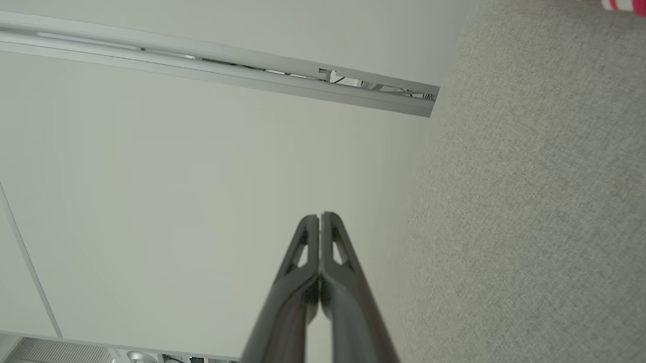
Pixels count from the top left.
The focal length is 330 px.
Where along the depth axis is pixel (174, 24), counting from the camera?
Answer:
64.4 centimeters
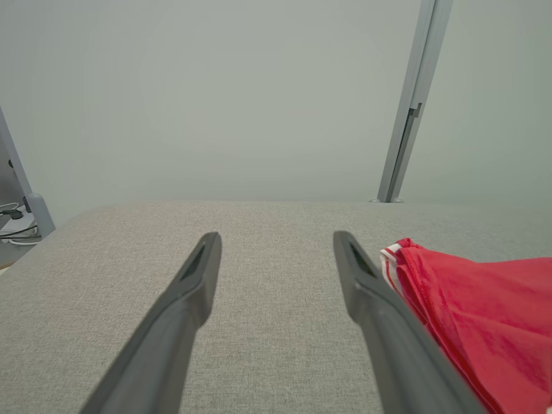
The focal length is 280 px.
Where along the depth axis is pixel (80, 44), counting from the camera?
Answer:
63.8 centimeters
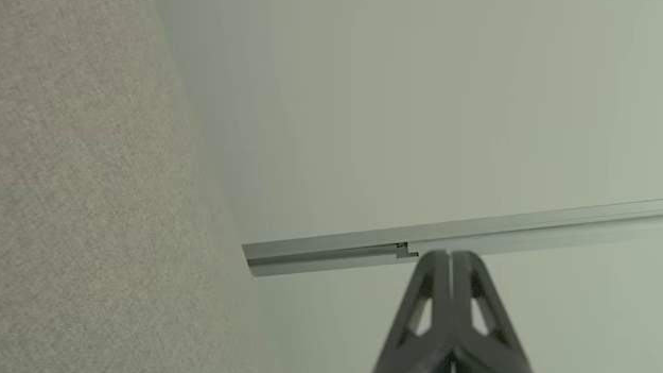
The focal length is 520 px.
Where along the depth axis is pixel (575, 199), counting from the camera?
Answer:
73.4 centimeters
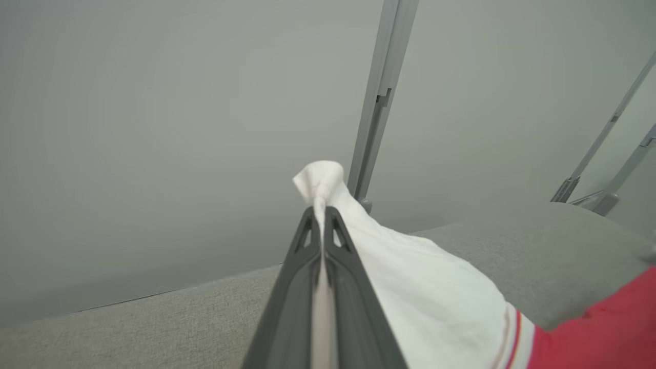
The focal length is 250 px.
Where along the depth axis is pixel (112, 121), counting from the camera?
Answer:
33.9 centimeters
